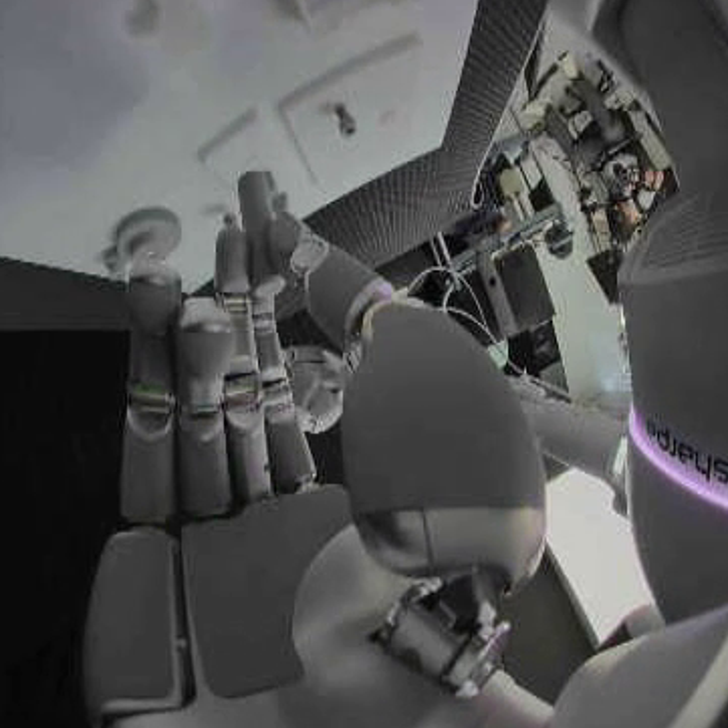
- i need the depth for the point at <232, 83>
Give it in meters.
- That's 0.111 m.
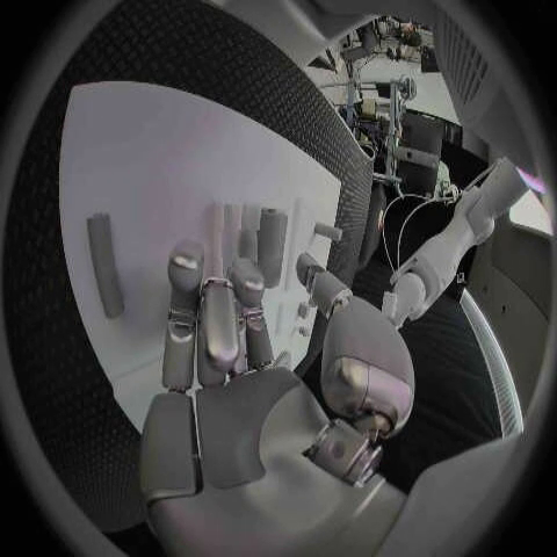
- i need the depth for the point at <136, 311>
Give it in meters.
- That's 0.087 m.
